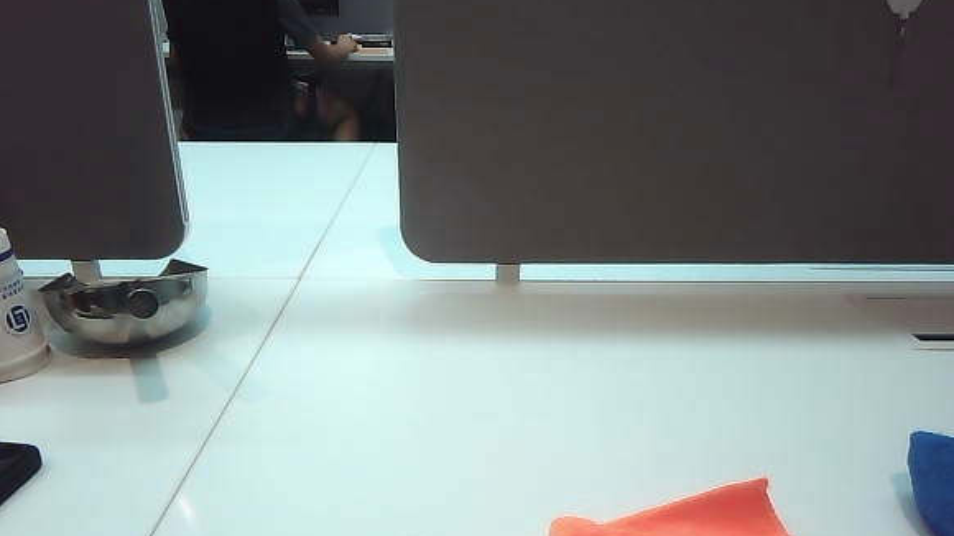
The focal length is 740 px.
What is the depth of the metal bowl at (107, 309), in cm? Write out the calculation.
Real size: about 5.1 cm
Opposite edges: (123, 278), (131, 345)
Size in pixels = sqrt((131 - 123)^2 + (345 - 278)^2) = 67 px
Distance from the camera = focal length * real size / size in pixels = 740 * 5.1 / 67 = 56.3 cm
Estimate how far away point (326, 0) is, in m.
3.897
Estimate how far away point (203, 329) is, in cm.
62.3
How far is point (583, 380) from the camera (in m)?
0.537
